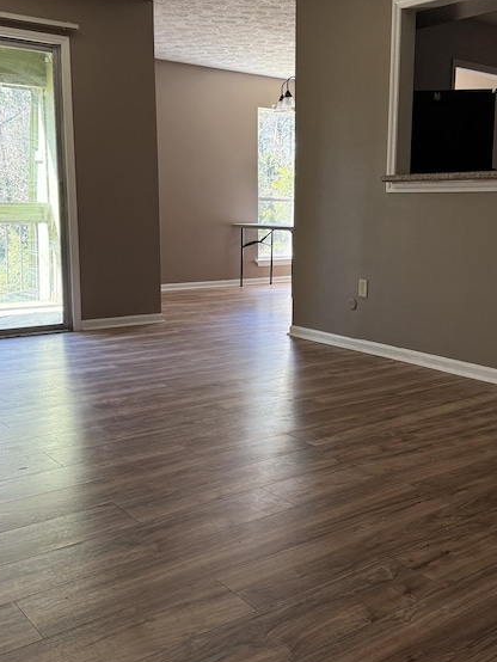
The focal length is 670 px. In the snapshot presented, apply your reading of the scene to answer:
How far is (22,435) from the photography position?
9.03ft

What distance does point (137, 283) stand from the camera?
540 cm

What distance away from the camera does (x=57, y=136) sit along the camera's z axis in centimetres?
493

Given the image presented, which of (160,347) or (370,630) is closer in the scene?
(370,630)

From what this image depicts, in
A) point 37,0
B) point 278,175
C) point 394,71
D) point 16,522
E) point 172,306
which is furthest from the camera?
point 278,175

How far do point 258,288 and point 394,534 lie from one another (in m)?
6.02

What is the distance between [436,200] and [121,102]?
2658mm

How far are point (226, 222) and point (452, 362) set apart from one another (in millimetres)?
4625

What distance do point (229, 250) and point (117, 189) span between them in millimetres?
2902

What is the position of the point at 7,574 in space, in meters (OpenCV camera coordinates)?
(-0.59, 0.59, 1.71)

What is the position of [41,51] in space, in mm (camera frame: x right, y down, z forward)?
(-1471, -1986, 4800)

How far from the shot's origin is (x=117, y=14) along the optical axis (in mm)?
5016

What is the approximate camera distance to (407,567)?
1.70 meters

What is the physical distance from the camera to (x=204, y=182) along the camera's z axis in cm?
767

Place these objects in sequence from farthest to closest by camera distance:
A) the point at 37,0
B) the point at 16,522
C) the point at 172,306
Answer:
the point at 172,306 > the point at 37,0 > the point at 16,522

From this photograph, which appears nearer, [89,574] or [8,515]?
[89,574]

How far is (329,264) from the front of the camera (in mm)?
4528

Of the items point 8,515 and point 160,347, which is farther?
point 160,347

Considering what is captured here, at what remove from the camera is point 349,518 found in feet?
6.44

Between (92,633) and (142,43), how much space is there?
4.68m

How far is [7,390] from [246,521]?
76.5 inches

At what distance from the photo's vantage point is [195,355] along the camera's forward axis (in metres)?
4.23

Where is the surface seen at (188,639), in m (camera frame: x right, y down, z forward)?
(-0.12, 0.64, 1.43)
